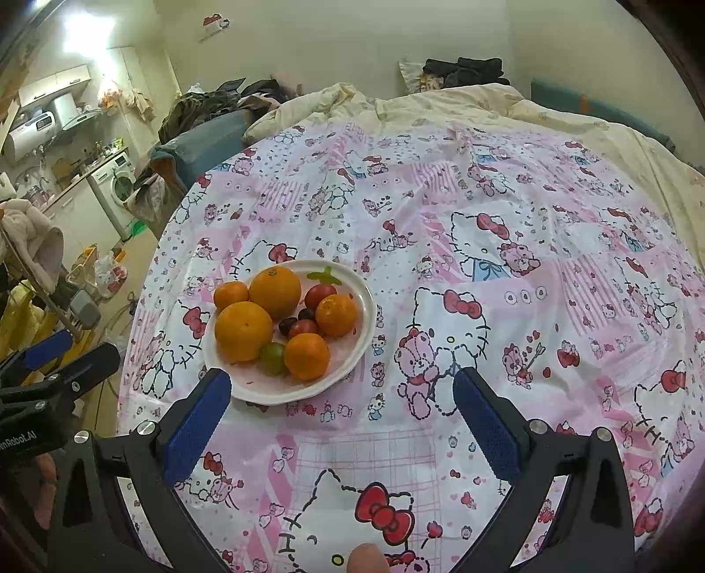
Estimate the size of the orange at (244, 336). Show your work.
Real size ≈ 6.5 cm
Edge pixels: (242, 301), (246, 363)
Size in the image = √((246 − 242)² + (363 − 301)²) = 62 px
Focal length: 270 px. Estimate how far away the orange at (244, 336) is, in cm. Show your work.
Distance = focal length × real size / size in the image = 270 × 6.5 / 62 = 28.3 cm
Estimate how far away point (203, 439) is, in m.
0.08
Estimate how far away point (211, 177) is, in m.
0.49
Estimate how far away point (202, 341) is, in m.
0.28
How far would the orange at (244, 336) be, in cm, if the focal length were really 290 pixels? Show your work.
Distance = focal length × real size / size in the image = 290 × 6.5 / 62 = 30.4 cm
